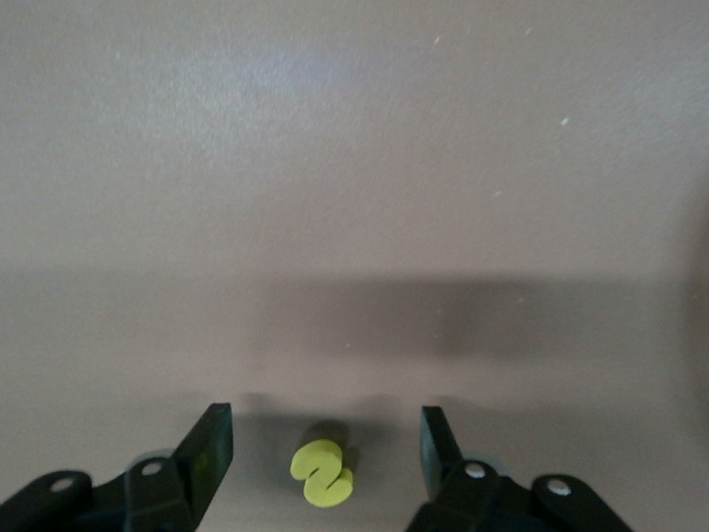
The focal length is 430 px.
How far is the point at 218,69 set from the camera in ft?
0.50

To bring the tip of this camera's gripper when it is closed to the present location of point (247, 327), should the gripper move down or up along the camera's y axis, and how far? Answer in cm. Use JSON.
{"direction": "up", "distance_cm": 3.7}

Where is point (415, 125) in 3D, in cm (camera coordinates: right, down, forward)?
(2.1, -5.1, 15.4)

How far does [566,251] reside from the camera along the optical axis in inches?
6.26

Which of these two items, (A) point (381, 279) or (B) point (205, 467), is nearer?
(B) point (205, 467)

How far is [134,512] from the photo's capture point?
87mm

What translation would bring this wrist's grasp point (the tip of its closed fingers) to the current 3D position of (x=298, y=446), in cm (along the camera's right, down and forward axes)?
(-1.3, 1.2, 0.9)

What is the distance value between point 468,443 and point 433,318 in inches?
2.12

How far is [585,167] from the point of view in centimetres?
15.5

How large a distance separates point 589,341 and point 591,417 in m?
0.03

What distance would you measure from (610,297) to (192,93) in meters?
0.17

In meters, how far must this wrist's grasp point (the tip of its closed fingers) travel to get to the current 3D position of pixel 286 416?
0.02

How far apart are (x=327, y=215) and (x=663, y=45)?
0.432 ft

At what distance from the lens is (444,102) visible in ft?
0.50

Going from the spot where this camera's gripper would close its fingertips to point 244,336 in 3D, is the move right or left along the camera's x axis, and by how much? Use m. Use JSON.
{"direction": "left", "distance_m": 0.033}

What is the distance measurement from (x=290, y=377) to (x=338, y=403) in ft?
0.07

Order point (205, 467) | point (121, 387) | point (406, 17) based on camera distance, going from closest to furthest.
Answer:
point (205, 467)
point (406, 17)
point (121, 387)

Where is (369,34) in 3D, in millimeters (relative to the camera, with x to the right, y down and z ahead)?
(4, -82, 150)

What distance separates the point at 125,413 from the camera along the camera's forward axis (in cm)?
17.2

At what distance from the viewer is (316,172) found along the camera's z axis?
157 mm

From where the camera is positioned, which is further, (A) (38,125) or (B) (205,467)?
(A) (38,125)

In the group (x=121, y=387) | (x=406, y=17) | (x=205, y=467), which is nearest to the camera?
(x=205, y=467)

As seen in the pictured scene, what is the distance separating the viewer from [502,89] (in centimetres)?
15.1

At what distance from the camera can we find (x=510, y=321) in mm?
163

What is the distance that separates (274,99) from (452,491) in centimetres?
13.6

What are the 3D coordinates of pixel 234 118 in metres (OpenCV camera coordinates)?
(-0.045, -0.054, 0.155)
